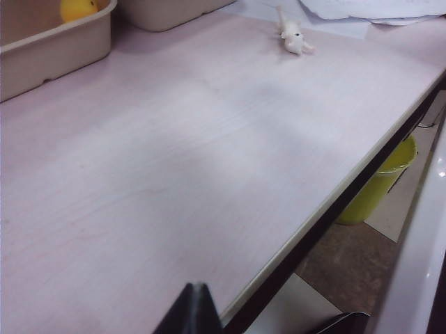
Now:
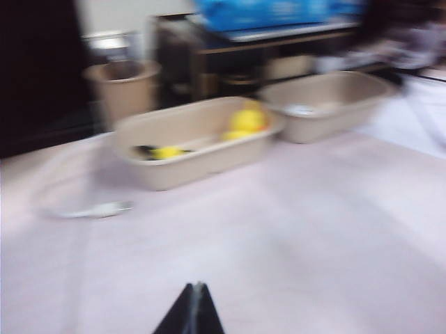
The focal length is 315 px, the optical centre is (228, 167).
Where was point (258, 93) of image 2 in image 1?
out of view
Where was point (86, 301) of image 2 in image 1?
out of view
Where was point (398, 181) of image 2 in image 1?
[263, 59]
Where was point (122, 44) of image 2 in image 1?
out of view
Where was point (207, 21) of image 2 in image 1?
out of view
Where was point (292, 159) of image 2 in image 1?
[148, 52]
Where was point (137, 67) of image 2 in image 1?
out of view
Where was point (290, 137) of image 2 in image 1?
[145, 26]
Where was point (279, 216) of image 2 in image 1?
[130, 117]
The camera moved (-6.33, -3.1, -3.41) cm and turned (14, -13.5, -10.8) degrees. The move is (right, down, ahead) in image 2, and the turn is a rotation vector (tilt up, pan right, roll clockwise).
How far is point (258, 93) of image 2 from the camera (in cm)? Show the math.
Match in image 1: out of view, so can't triangulate
Depth by eye ≈ 44.6 cm
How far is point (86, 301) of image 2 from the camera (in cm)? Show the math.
Match in image 1: out of view, so can't triangulate
Depth by eye ≈ 23.4 cm
